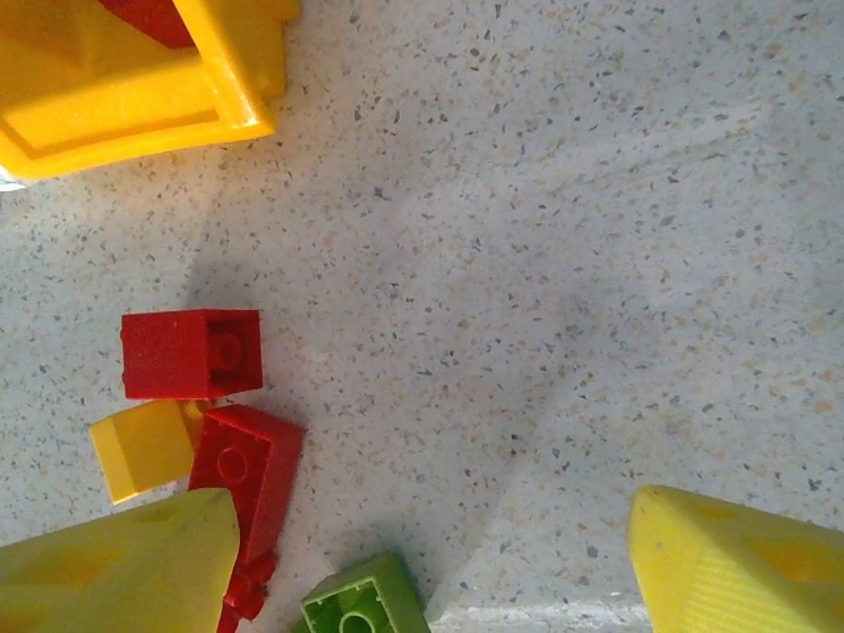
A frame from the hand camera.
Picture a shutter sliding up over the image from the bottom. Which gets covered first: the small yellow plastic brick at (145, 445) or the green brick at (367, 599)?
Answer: The green brick
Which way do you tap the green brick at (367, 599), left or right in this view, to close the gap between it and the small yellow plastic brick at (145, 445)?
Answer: Left
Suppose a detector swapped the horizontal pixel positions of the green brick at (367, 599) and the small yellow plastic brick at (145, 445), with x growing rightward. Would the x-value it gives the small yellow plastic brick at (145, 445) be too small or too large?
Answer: Too large
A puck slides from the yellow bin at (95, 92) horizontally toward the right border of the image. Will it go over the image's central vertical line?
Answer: Yes
